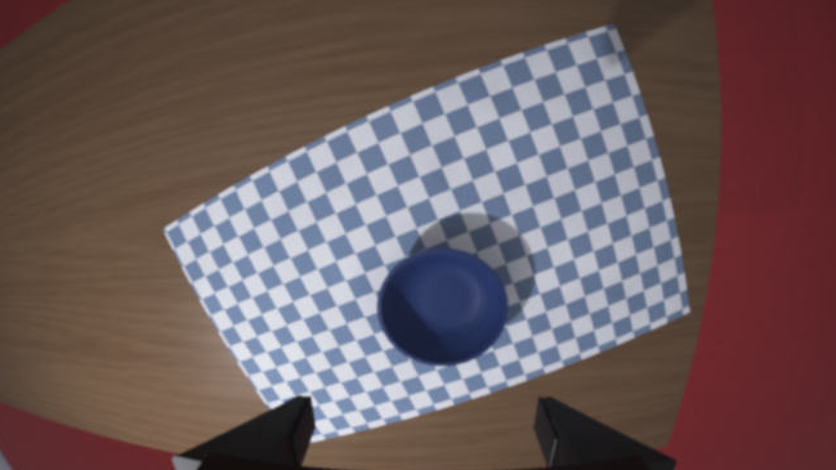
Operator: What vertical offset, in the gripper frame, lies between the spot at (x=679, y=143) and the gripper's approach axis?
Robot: Up by 4.3 in
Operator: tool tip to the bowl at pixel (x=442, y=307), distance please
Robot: About 6.7 in
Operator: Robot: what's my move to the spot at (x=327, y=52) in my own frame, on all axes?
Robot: Left by 2.7 in, then up by 6.6 in, then forward by 6.5 in
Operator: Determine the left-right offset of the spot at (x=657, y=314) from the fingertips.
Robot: Right by 7.9 in
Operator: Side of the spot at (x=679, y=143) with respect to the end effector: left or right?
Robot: Right
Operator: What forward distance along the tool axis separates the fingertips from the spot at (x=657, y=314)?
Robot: About 6.5 in
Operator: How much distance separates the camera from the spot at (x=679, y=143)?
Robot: About 10.6 in
